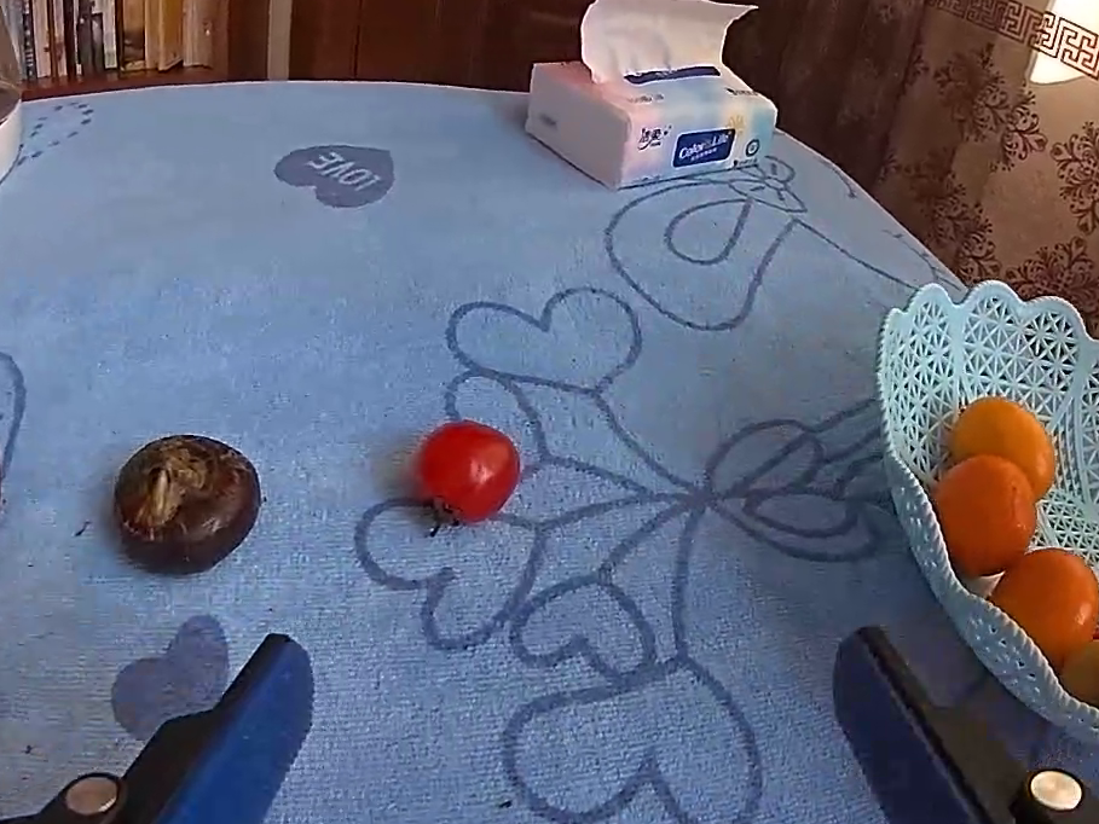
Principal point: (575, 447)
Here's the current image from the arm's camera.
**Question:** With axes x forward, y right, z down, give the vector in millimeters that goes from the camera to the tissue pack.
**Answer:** (370, 44, -166)

